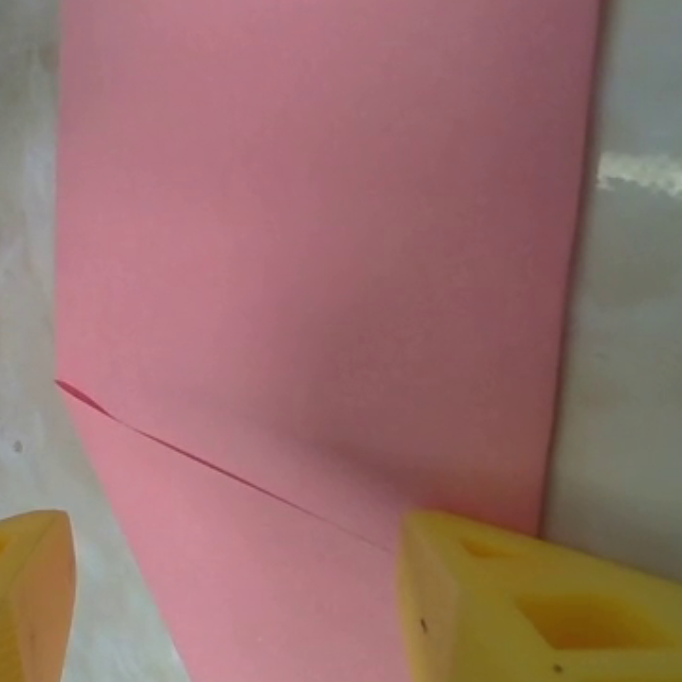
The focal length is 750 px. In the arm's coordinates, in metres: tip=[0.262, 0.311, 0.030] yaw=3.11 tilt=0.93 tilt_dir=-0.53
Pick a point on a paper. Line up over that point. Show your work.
Paper: at (335, 2)
Spot straight below the gripper: (346, 503)
Offset right in the image ≈ 0.001 m
Offset up in the image ≈ 0.070 m
Image right, in the arm's axes = (cos(yaw), sin(yaw)) = (cos(3.11), sin(3.11)) = (-1.000, 0.032)
Image up, in the arm's axes = (-sin(yaw), cos(yaw)) = (-0.032, -1.000)
Move = offset right × image right + offset up × image up = 0.001 × (-1.000, 0.032) + 0.070 × (-0.032, -1.000) = (-0.003, -0.070) m
Target = tip + move = (0.262, 0.311) + (-0.003, -0.070) = (0.259, 0.241) m
Length of the move = √((-0.003)² + (-0.070)²) = 0.070 m
Already lined up (within 0.02 m)? 0.070 ≥ 0.02, so no
